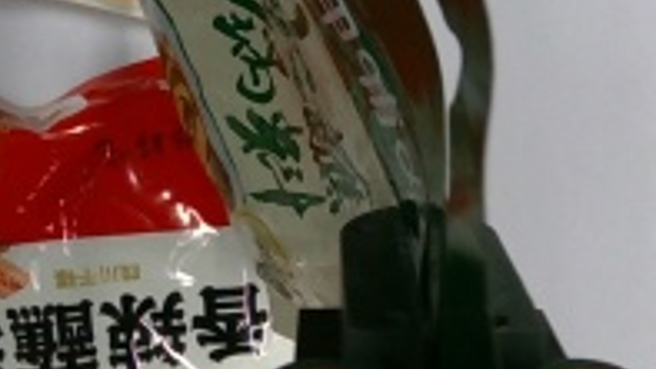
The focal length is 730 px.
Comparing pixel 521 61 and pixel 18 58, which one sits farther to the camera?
pixel 521 61

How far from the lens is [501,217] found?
0.288m

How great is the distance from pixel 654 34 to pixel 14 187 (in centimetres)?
26.6

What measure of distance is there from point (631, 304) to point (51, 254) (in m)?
0.228

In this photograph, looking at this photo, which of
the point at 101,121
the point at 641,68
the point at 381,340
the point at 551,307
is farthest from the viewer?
the point at 641,68

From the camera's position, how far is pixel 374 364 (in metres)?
0.080

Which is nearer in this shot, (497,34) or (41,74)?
(41,74)

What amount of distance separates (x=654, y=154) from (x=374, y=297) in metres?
0.263

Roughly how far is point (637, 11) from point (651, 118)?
47 millimetres

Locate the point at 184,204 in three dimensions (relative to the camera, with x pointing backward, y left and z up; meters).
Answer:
(-0.237, 0.046, -0.007)

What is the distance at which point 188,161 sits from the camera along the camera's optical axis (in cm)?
23.6

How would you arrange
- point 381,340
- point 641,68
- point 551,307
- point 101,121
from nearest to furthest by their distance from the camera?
1. point 381,340
2. point 101,121
3. point 551,307
4. point 641,68

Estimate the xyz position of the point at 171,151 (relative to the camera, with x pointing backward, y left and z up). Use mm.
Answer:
(-234, 50, 10)

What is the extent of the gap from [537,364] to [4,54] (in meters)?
0.221

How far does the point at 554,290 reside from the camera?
29.0 centimetres

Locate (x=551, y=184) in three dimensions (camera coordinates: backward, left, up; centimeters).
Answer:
(-29.6, -9.2, 0.0)

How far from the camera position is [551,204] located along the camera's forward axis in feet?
0.967

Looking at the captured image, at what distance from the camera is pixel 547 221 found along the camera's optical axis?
29.3cm

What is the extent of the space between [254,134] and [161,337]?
0.118 meters

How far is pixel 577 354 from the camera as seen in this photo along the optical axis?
290 millimetres

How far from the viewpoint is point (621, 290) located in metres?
0.299

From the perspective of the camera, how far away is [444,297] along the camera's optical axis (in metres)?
0.081

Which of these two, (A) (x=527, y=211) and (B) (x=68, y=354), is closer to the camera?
(B) (x=68, y=354)
